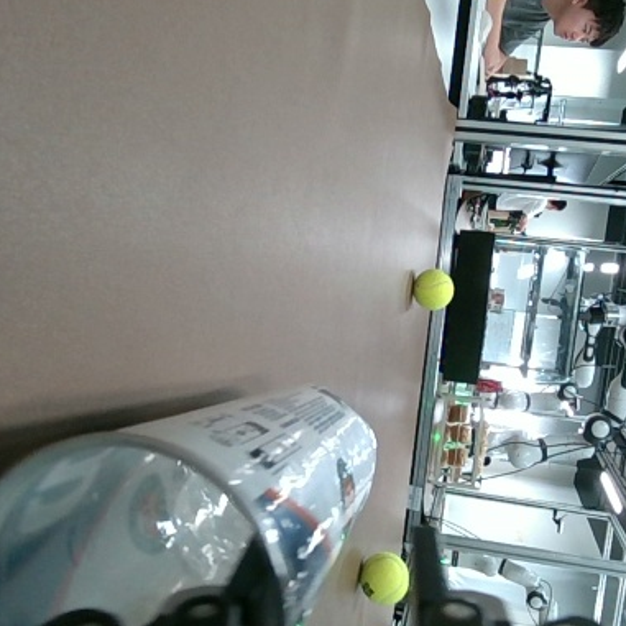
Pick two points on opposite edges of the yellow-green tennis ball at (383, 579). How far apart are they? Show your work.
Actual size ≈ 6.5 cm
Edge pixels: (383, 552), (383, 603)
Apparent size = 603 - 552 = 51 px
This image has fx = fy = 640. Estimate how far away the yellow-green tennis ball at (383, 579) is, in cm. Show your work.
Depth = focal length · actual size / apparent size = 640 · 6.5 / 51 = 81.6 cm
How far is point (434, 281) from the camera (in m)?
1.031
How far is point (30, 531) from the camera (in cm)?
15.7
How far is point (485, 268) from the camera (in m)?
1.913
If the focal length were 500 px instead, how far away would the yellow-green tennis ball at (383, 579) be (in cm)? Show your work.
Depth = focal length · actual size / apparent size = 500 · 6.5 / 51 = 63.7 cm
